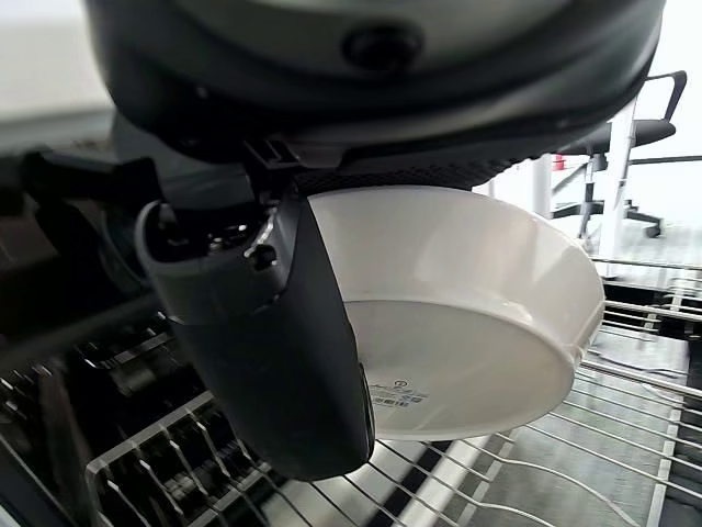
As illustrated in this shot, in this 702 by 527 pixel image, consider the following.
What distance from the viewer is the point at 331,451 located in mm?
79

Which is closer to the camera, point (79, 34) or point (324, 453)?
point (324, 453)

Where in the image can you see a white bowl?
(462, 318)

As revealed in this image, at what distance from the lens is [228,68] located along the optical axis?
0.139 feet

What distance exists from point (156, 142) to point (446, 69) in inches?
1.76

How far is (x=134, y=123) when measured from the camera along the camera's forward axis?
0.165 ft

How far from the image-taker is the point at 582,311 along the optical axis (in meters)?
0.117

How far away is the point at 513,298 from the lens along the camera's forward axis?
0.100 m

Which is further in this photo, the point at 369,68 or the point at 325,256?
the point at 325,256

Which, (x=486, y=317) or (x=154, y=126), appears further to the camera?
(x=486, y=317)

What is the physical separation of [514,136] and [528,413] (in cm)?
15.6

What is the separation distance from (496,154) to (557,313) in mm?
76

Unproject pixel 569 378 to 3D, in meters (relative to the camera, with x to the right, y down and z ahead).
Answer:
(0.085, 0.039, 0.128)

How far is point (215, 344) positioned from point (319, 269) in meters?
0.023

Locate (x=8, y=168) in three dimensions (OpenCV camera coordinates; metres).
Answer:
(-0.171, -0.054, 0.162)

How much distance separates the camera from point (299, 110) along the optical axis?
1.82 inches

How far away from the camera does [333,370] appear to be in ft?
0.222

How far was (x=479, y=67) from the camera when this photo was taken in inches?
1.63
